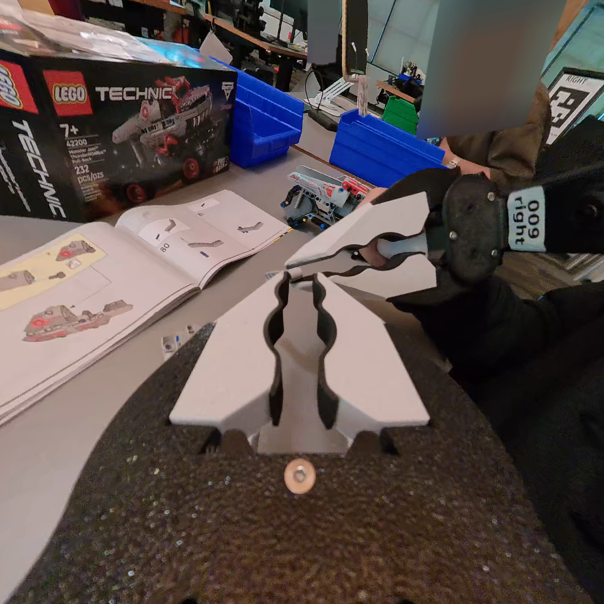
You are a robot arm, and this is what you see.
[INFO] farther from lens, the open instruction booklet at (131, 271) or the part-built truck at (321, 199): part-built truck
[INFO] lens-to-point at (297, 5) distance (m): 3.717
[INFO] depth of the point at (526, 211) (m): 0.164
[INFO] distance camera to the point at (17, 406) (m): 0.160
[INFO] closer to viewer the point at (500, 143) vs the point at (8, 93): point at (8, 93)
[INFO] estimated depth of the point at (226, 278) (m): 0.289
[INFO] depth of the point at (114, 408) (m): 0.178
[INFO] measured distance the point at (297, 5) to the open instruction booklet at (131, 271) (m): 5.545
